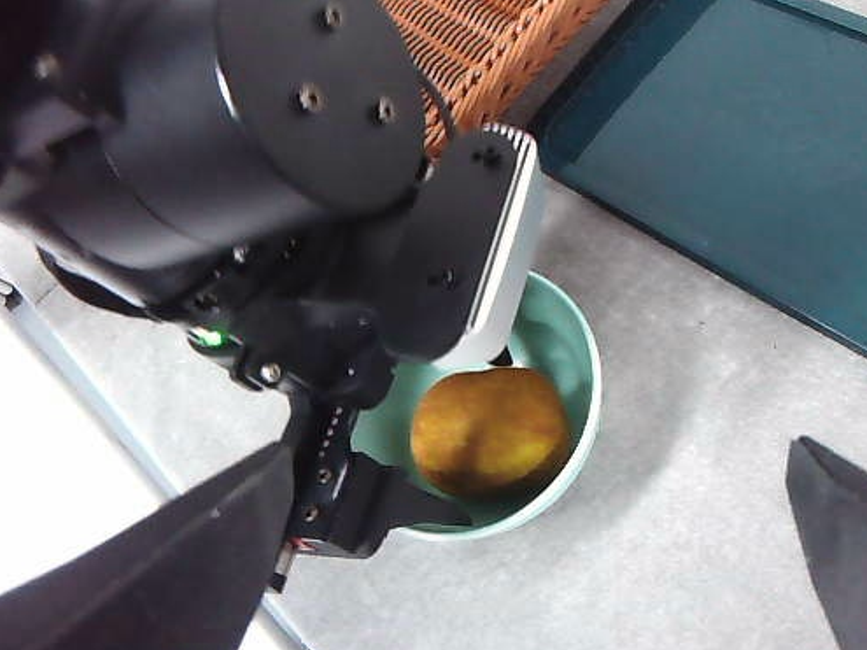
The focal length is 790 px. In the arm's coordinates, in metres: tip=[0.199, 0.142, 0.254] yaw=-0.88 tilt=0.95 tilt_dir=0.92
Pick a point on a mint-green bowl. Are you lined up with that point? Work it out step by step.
Mint-green bowl: pixel (550, 340)
Spot straight below the gripper: (707, 644)
Error right in the image ≈ -0.056 m
Error up in the image ≈ 0.124 m
Image right, in the arm's axes = (cos(yaw), sin(yaw)) = (cos(-0.88), sin(-0.88)) = (0.637, -0.771)
Image up, in the arm's axes = (-sin(yaw), cos(yaw)) = (0.771, 0.637)
Move = error right × image right + error up × image up = -0.056 × (0.637, -0.771) + 0.124 × (0.771, 0.637) = (0.060, 0.122) m
Goal = tip + move = (0.199, 0.142) + (0.060, 0.122) = (0.259, 0.264) m
Length of the move = √(0.060² + 0.122²) = 0.136 m
Lined up (within 0.02 m)? 0.136 ≥ 0.02, so no
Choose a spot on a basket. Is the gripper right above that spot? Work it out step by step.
Basket: pixel (465, 14)
Spot straight below the gripper: (707, 644)
Error right in the image ≈ -0.112 m
Error up in the image ≈ 0.359 m
Image right, in the arm's axes = (cos(yaw), sin(yaw)) = (cos(-0.88), sin(-0.88)) = (0.637, -0.771)
Image up, in the arm's axes = (-sin(yaw), cos(yaw)) = (0.771, 0.637)
Move = error right × image right + error up × image up = -0.112 × (0.637, -0.771) + 0.359 × (0.771, 0.637) = (0.205, 0.315) m
Goal = tip + move = (0.199, 0.142) + (0.205, 0.315) = (0.404, 0.457) m
Length of the move = √(0.205² + 0.315²) = 0.376 m
Lined up (within 0.02 m)? 0.376 ≥ 0.02, so no
